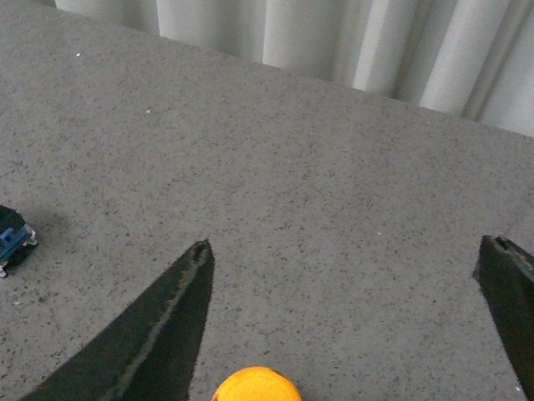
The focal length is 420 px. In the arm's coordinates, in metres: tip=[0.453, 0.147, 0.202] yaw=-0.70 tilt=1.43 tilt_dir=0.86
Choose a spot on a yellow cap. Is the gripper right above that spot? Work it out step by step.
Yellow cap: at (255, 388)
Going straight down, the gripper lands: below the image
Offset right in the image ≈ -0.016 m
Offset up in the image ≈ 0.010 m
Image right, in the arm's axes = (cos(yaw), sin(yaw)) = (cos(-0.70), sin(-0.70)) = (0.765, -0.644)
Image up, in the arm's axes = (-sin(yaw), cos(yaw)) = (0.644, 0.765)
Move = offset right × image right + offset up × image up = -0.016 × (0.765, -0.644) + 0.010 × (0.644, 0.765) = (-0.006, 0.018) m
Target = tip + move = (0.453, 0.147) + (-0.006, 0.018) = (0.447, 0.165) m
Length of the move = √((-0.006)² + 0.018²) = 0.019 m
Lined up (within 0.02 m)? 0.019 < 0.02, so yes
